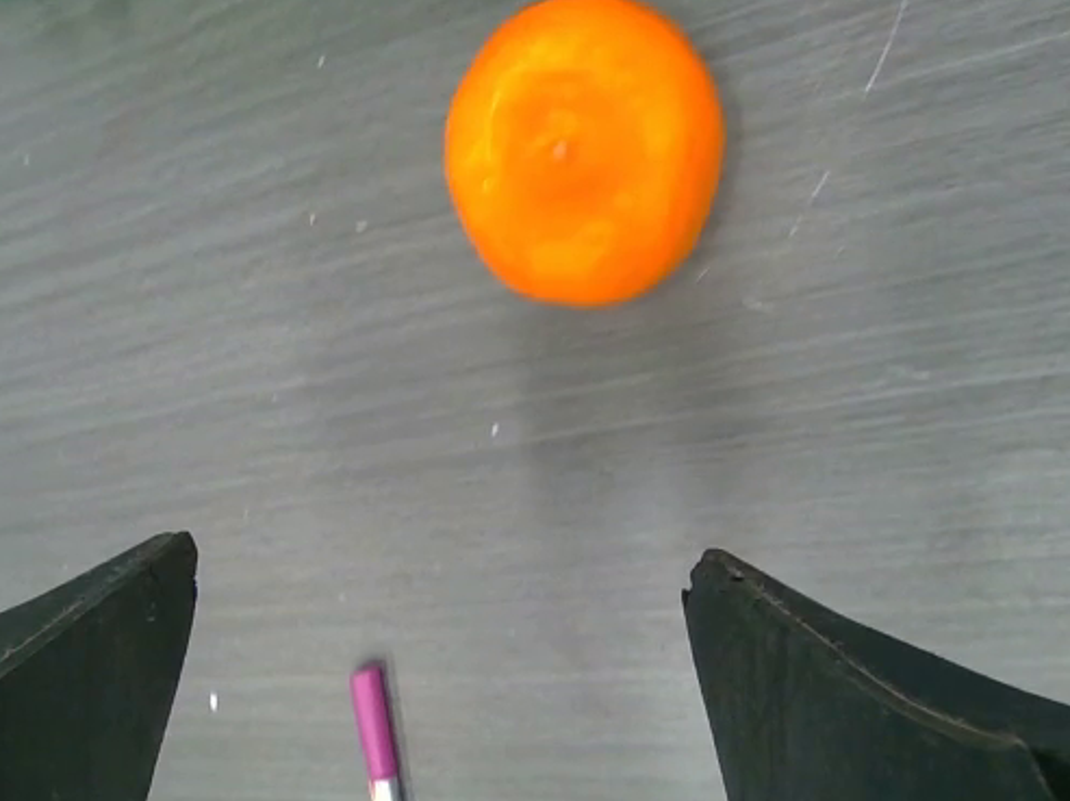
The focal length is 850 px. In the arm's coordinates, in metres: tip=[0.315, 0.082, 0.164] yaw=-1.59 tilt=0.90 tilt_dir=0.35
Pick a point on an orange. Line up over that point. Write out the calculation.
Orange: at (587, 116)
Where the gripper would land: (626, 491)
Error right in the image ≈ 0.001 m
Error up in the image ≈ 0.104 m
Image right, in the arm's axes = (cos(yaw), sin(yaw)) = (cos(-1.59), sin(-1.59)) = (-0.019, -1.000)
Image up, in the arm's axes = (-sin(yaw), cos(yaw)) = (1.000, -0.019)
Move = error right * image right + error up * image up = 0.001 * (-0.019, -1.000) + 0.104 * (1.000, -0.019) = (0.104, -0.003) m
Target = tip + move = (0.315, 0.082) + (0.104, -0.003) = (0.419, 0.079) m
Distance to move = sqrt(0.104^2 + (-0.003)^2) = 0.104 m
Lined up before moving (within 0.02 m)? 0.104 >= 0.02, so no
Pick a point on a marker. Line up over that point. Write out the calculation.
Marker: at (370, 684)
Where the gripper would land: (626, 491)
Error right in the image ≈ -0.095 m
Error up in the image ≈ -0.078 m
Image right, in the arm's axes = (cos(yaw), sin(yaw)) = (cos(-1.59), sin(-1.59)) = (-0.019, -1.000)
Image up, in the arm's axes = (-sin(yaw), cos(yaw)) = (1.000, -0.019)
Move = error right * image right + error up * image up = -0.095 * (-0.019, -1.000) + (-0.078) * (1.000, -0.019) = (-0.076, 0.096) m
Target = tip + move = (0.315, 0.082) + (-0.076, 0.096) = (0.239, 0.178) m
Distance to move = sqrt((-0.076)^2 + 0.096^2) = 0.122 m
Lined up before moving (within 0.02 m)? 0.122 >= 0.02, so no
